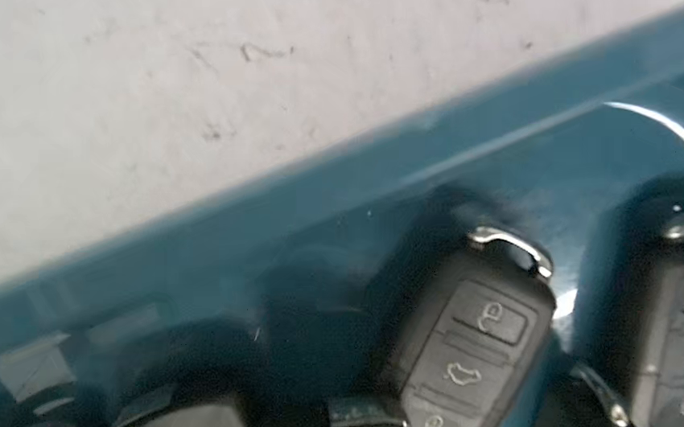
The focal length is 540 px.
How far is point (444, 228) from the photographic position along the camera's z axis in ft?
0.40

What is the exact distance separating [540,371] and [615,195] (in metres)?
0.04

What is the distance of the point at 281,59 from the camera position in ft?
0.36

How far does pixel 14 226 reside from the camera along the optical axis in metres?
0.11

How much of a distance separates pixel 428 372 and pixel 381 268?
0.95 inches

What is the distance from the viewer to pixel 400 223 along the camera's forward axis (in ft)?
0.39

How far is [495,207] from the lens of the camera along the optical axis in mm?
121

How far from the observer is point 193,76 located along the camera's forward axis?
0.11m

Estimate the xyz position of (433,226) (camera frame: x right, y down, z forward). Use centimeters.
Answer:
(2.1, 0.4, 12.0)

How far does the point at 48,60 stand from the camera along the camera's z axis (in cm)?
10.6

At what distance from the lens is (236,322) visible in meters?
0.12

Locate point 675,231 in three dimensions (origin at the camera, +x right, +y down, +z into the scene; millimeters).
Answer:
(73, 4, 117)

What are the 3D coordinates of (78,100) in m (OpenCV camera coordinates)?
(-0.049, -0.018, 0.108)

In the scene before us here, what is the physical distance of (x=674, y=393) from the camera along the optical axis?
0.12m

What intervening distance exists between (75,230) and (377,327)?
67mm

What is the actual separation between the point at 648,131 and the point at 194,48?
0.10 metres

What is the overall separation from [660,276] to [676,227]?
1.2cm
